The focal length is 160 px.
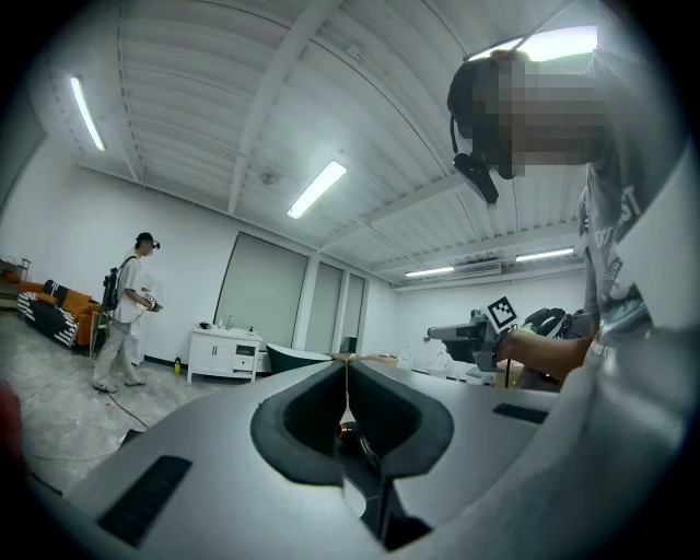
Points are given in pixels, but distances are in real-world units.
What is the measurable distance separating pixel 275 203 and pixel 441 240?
3.06 meters

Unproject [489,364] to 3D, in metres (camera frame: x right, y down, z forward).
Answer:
(0.300, 0.180, 0.271)

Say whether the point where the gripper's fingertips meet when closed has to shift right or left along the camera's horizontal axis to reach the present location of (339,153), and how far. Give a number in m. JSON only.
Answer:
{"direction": "left", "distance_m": 0.122}

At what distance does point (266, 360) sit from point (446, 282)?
4.62 meters

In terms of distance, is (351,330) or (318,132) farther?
(351,330)

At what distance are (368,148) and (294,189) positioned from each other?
117.2cm

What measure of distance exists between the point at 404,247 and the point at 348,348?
2.78 metres

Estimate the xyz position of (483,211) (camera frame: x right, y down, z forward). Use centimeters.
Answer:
(201.3, -105.0, 197.9)

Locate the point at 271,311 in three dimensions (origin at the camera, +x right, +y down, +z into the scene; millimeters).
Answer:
(-1511, 580, 2986)

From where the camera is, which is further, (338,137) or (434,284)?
(434,284)

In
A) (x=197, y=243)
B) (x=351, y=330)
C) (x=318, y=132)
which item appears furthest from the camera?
(x=351, y=330)

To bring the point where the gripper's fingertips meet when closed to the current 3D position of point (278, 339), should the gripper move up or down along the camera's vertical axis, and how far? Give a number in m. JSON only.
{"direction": "down", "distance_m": 1.095}

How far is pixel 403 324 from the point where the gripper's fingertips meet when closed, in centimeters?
514.8

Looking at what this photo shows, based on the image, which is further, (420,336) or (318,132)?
(420,336)

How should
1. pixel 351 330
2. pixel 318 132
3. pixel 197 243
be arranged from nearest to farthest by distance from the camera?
pixel 318 132, pixel 197 243, pixel 351 330

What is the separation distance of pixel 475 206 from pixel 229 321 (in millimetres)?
4130

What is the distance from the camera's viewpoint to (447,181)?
1.59m

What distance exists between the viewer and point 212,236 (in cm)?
234.4

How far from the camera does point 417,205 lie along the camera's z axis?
1926 mm

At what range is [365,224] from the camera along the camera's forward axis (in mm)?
2503

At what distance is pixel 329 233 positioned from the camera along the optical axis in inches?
125.01

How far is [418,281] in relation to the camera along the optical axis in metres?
4.73

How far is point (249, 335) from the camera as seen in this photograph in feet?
7.53

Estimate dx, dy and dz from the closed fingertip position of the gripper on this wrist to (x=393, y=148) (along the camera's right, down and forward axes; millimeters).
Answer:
(432, -1419, 1286)

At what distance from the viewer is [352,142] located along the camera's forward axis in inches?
54.55

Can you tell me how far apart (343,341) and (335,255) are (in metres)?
2.14

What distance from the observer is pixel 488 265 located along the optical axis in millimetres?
3445
